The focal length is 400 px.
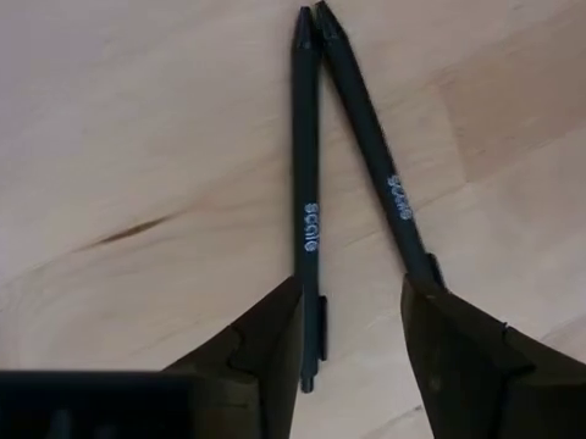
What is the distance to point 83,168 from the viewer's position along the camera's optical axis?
14.1 cm

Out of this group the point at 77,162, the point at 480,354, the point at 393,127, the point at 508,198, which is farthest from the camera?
the point at 508,198

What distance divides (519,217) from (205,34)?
0.161 m

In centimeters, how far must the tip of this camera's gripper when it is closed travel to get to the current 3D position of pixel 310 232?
4.8

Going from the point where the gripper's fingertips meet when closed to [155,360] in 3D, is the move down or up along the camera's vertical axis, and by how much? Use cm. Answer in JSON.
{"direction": "down", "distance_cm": 4.0}

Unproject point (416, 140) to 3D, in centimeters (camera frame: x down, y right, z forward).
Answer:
(-3.3, 5.2, 16.4)

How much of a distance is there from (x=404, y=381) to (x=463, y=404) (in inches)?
5.82

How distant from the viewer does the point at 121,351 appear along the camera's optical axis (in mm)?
164

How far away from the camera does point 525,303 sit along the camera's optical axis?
20.4cm

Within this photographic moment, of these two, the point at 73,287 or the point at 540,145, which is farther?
the point at 540,145

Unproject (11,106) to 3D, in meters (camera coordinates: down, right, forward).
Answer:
(-0.037, -0.091, 0.131)

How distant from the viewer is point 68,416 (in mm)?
35

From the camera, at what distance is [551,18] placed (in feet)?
0.524

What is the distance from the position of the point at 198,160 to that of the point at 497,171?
0.131 m

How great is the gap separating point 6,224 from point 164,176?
0.056 m

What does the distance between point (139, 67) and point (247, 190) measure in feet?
0.184

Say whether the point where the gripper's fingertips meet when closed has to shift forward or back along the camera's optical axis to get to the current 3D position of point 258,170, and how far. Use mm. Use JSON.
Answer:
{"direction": "forward", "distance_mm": 45}

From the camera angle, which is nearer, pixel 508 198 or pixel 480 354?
pixel 480 354

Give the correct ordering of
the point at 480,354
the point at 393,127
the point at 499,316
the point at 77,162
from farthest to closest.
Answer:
the point at 499,316
the point at 393,127
the point at 77,162
the point at 480,354

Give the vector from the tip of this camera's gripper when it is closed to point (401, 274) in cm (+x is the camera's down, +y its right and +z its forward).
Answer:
(0.5, 3.6, 7.2)

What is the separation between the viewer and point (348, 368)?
0.629 ft

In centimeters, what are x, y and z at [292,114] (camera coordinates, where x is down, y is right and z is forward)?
(-3.9, 0.0, 14.6)

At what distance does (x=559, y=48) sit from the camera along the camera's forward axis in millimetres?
164

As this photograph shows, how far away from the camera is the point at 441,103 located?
0.528 feet

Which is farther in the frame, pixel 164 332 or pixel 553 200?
pixel 553 200

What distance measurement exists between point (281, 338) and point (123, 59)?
4.36 inches

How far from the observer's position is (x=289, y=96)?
148 millimetres
